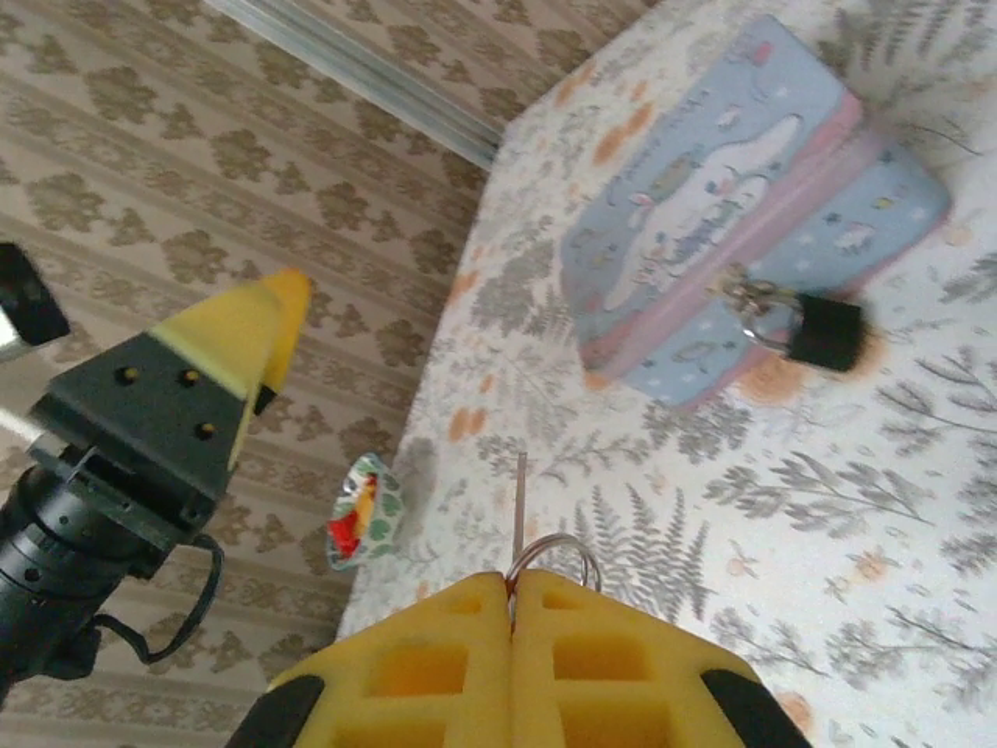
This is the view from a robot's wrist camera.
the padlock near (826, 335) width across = 3.1 cm
